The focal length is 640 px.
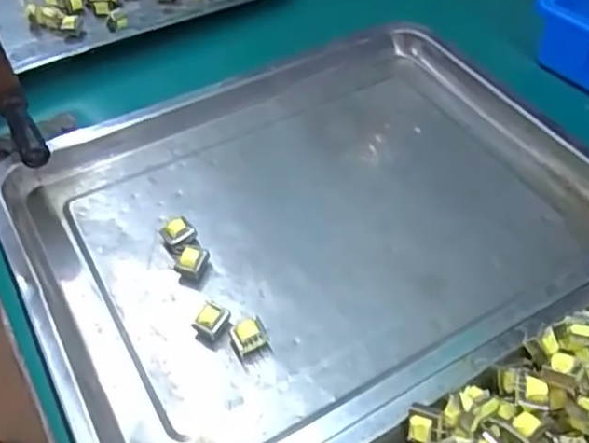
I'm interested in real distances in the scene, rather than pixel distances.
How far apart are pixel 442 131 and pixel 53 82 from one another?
340 mm

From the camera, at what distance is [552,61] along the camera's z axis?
1.797 feet

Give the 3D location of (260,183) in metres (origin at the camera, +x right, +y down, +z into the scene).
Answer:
(-0.026, -0.029, 0.489)

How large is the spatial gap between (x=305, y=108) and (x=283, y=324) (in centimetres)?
20.6

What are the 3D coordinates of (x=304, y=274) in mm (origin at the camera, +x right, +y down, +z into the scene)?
(6, 35, 427)

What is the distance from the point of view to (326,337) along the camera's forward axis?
394 mm

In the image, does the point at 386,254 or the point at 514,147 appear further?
the point at 514,147

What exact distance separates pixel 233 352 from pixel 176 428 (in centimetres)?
5.6

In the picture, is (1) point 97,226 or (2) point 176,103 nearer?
(1) point 97,226

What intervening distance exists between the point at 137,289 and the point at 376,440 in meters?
0.18

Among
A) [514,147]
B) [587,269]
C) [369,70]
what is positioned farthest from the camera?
[369,70]

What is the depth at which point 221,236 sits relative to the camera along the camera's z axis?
451mm

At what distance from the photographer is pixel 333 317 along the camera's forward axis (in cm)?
40.3

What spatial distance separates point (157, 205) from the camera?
18.24 inches

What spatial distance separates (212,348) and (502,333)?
17.3 centimetres

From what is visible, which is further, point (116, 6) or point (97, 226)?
point (116, 6)

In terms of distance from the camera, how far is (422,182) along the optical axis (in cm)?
49.2

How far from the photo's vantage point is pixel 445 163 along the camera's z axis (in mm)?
501

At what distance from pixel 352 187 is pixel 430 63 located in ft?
0.49

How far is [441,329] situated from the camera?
1.282ft

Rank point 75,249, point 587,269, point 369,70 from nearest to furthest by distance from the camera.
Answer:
point 587,269 → point 75,249 → point 369,70

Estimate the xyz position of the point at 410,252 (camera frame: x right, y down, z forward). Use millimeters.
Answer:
(80, 21, 446)

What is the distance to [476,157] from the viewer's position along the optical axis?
500mm
